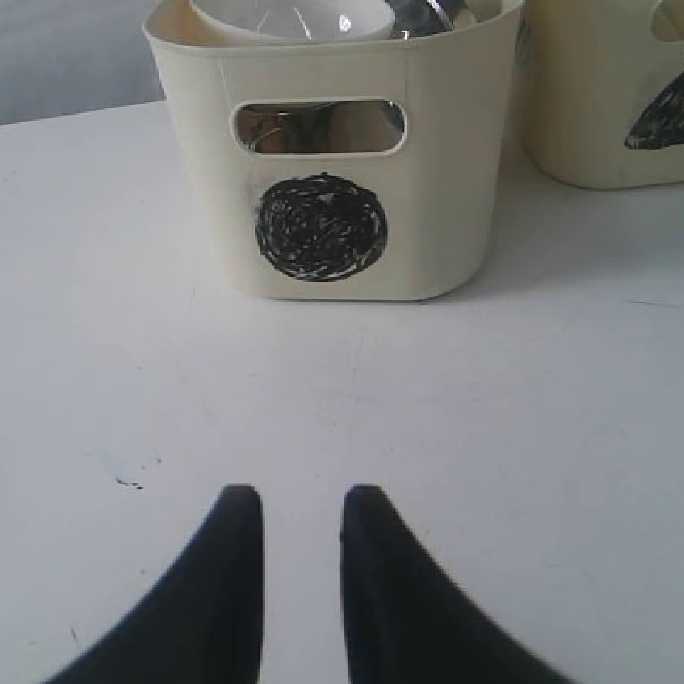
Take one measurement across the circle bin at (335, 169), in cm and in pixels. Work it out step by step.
Real span ≈ 16.0 cm
Opposite edges: (181, 150), (500, 150)
Span in pixels = 500 - 181 = 319 px
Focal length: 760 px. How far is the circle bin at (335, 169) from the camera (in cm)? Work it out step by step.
Depth = focal length · real span / span in pixels = 760 · 16.0 / 319 = 38.1 cm
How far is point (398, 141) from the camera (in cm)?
36.7
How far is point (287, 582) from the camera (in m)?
0.30
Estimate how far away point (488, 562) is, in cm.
30.0
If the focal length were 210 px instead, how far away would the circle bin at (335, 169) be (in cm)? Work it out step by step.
Depth = focal length · real span / span in pixels = 210 · 16.0 / 319 = 10.5 cm
